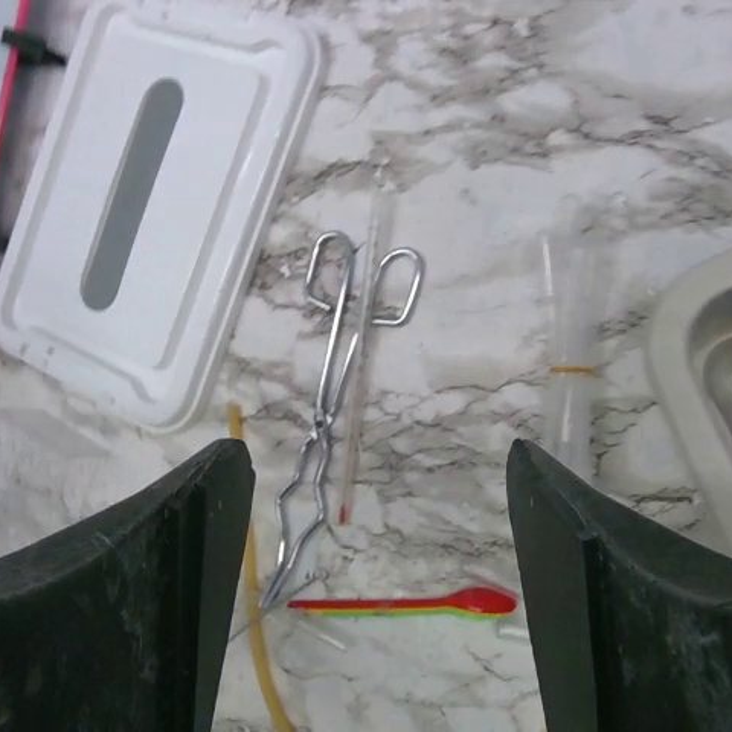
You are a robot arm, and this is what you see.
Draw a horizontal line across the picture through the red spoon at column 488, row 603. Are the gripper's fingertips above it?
Yes.
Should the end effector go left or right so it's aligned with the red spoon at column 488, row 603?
Right.
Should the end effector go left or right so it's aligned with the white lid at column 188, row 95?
Left.
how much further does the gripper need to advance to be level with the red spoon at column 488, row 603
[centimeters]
5.4 centimeters.
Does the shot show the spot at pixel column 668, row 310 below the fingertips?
No.
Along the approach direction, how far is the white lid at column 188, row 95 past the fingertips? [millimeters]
356 millimeters.
